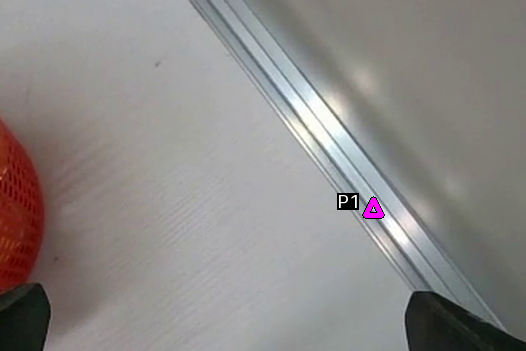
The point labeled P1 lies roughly 30.0 centimetres from the fingertips.
